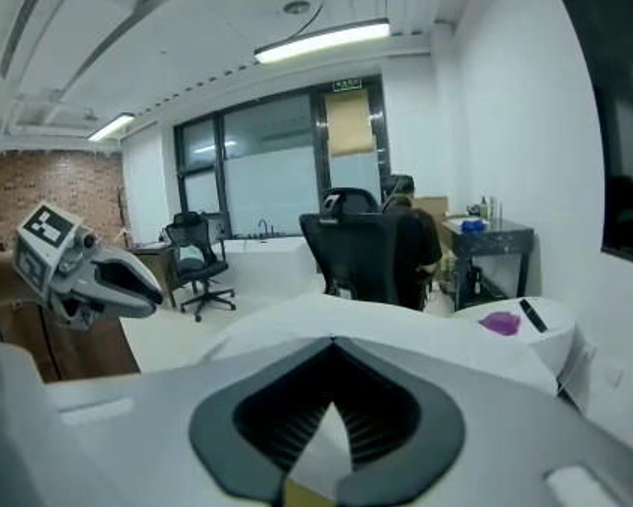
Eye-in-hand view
- is point [374, 80] behind point [386, 68] depth-wise
- Yes.
- What distance is there between point [434, 69] and point [186, 188], in meters? Tell me briefly.
- About 4.16 meters.
- Between point [480, 135] and point [282, 134], which is further from where the shot was taken? Tell me briefly.
- Looks like point [282, 134].
- What's the z-distance of point [434, 69] from the camera, in meters? Tell me briefly.
- It's about 1.87 meters away.
- Point [234, 102] is how far from the camera, in meters? Tell me briefly.
- 2.90 meters or so.
- What depth would a depth sensor at the camera report for point [186, 188], in meters? Tell me briefly.
- About 3.65 meters.
